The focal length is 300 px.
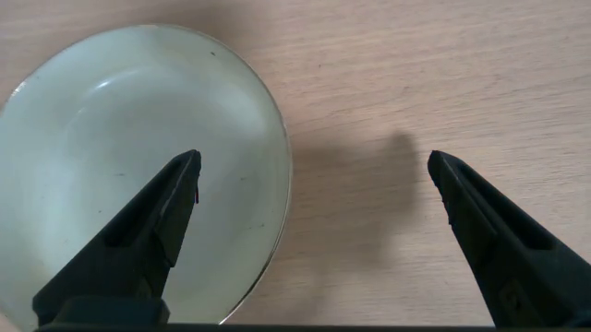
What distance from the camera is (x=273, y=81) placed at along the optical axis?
0.153m

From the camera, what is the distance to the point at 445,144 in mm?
136

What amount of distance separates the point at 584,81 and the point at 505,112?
40 mm

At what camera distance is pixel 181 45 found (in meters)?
0.144

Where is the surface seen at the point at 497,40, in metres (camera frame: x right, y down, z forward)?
(0.102, -0.063, 0.149)

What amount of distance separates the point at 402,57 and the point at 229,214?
0.116 m

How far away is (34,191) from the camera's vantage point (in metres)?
0.149

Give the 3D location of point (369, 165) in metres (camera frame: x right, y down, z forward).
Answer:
(0.035, 0.000, 0.137)

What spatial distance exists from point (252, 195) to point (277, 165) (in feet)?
0.061

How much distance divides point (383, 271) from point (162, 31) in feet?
0.486

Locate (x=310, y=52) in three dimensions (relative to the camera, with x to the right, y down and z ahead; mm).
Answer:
(9, -59, 156)

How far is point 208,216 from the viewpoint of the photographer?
147 mm

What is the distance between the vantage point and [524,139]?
0.133 m

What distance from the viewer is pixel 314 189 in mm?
136

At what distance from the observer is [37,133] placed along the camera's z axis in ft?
0.495

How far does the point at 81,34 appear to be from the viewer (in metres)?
0.175

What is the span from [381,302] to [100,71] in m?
0.175
